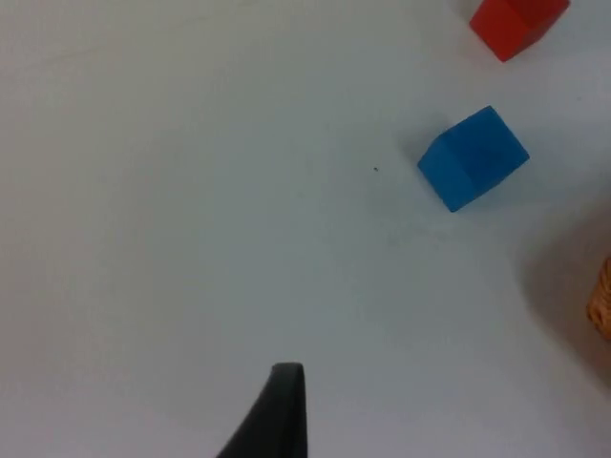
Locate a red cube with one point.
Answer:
(516, 23)

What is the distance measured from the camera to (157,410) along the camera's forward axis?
38.5 centimetres

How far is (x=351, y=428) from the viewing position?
1.302 ft

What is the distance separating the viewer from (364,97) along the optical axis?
485 mm

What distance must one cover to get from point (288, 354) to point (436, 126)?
22.4 cm

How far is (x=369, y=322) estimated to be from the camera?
16.63 inches

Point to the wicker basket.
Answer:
(603, 297)

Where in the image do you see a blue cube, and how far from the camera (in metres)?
(473, 157), 0.418 metres

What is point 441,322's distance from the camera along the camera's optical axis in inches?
16.91

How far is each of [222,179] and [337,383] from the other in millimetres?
172

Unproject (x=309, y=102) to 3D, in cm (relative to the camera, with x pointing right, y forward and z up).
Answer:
(0.0, 47.7, 11.2)

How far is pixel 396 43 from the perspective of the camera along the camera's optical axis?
0.507 metres

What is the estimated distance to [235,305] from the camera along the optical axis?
16.30 inches

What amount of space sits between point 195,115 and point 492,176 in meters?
0.229

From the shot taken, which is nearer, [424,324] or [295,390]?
[295,390]

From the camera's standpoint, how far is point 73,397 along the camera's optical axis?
38.1 cm

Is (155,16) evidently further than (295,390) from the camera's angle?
Yes

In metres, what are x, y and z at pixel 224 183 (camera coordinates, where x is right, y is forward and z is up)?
(-0.064, 0.444, 0.042)

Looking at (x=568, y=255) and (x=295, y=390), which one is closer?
(x=295, y=390)

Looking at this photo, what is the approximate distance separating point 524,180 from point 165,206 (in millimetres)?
285
